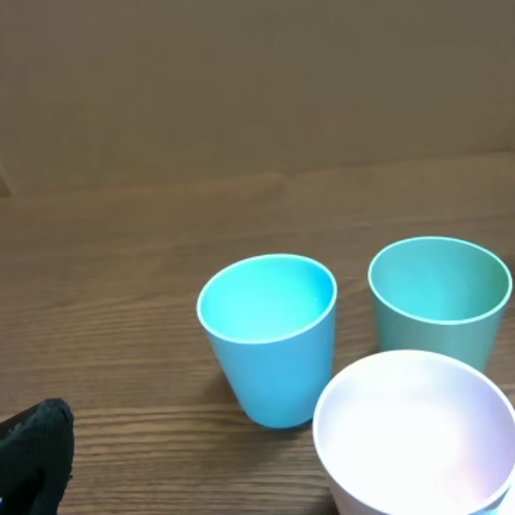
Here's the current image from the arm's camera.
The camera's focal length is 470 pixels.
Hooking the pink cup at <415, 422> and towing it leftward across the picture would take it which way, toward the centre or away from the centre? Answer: toward the centre
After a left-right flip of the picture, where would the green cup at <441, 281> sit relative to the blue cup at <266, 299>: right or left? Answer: left
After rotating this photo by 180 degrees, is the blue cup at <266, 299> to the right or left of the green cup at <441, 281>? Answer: right
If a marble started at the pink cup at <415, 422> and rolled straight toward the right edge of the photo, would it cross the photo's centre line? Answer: no
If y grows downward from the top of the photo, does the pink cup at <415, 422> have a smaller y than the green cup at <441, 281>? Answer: no
